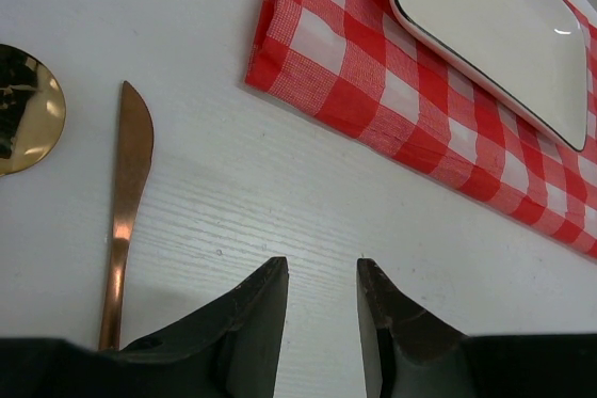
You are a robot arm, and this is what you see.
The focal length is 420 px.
From the camera's view, the hand is located, with respect to the small white rectangular plate at x=488, y=15, on the left.
To place the red-and-white checked cloth at x=333, y=54 at the thin copper-coloured utensil at x=135, y=130, the robot would have to move it horizontally to the left in the image.
Sliding the red-and-white checked cloth at x=333, y=54 over to the thin copper-coloured utensil at x=135, y=130 would move it in the image in this vertical direction: down.
In this shot, the vertical image direction of the small white rectangular plate at x=488, y=15 with respect to the thin copper-coloured utensil at x=135, y=130 is up.
